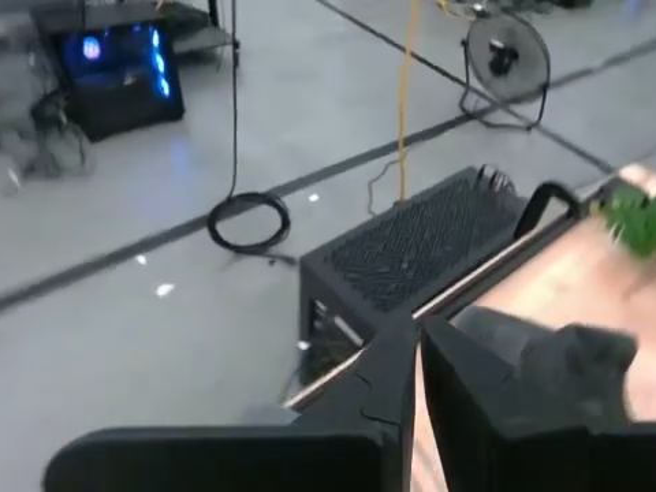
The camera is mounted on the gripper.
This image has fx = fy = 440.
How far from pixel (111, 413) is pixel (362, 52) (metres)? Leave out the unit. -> 2.82
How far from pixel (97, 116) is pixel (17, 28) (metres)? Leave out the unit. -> 0.52
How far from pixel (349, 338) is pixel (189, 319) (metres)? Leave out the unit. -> 0.79
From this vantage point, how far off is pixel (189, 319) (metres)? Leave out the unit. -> 1.51
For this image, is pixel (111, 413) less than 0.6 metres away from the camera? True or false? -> false
